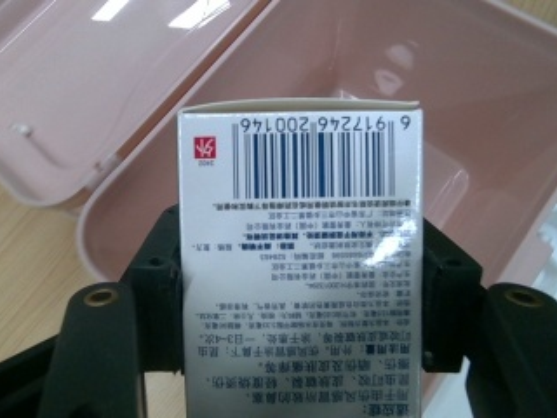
[INFO] depth reading for the barcode @ <314, 162> (mm): 81
[INFO] depth reading for the point at <385, 272> (mm): 82
[INFO] depth reading for the point at <536, 382> (mm): 55
[INFO] depth reading for the point at <312, 20> (mm): 243
